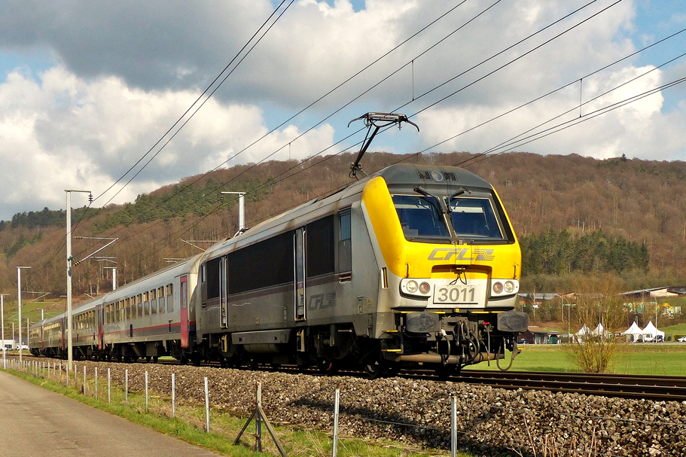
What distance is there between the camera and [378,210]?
54.5 ft

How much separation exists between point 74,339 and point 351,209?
170ft

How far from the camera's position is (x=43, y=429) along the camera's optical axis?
18262mm

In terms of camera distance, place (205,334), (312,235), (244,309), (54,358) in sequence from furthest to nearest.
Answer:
(54,358)
(205,334)
(244,309)
(312,235)

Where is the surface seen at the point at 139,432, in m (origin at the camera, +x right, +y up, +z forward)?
(-4.20, -4.21, 16.98)

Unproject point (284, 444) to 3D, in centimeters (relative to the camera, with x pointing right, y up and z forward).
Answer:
(-100, -370, 1403)

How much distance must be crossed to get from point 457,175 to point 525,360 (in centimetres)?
4122

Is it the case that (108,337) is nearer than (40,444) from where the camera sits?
No

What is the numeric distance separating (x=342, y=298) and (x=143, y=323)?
82.7 feet

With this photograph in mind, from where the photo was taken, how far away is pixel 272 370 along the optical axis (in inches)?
983

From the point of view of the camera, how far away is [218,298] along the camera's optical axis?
27921 mm

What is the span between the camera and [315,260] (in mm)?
19430

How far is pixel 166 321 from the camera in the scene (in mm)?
36289

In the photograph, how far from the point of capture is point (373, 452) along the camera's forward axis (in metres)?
12.6

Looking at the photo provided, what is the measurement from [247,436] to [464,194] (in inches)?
262

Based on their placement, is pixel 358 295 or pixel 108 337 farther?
pixel 108 337

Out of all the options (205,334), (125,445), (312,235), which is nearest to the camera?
(125,445)

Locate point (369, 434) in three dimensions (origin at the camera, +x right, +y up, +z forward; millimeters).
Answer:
(481, -3758, 14925)

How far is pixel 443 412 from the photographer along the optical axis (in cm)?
1420

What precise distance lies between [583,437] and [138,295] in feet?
112

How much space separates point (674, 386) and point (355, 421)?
7184 mm

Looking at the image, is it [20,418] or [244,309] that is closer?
[20,418]

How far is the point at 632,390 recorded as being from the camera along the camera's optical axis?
1614 cm
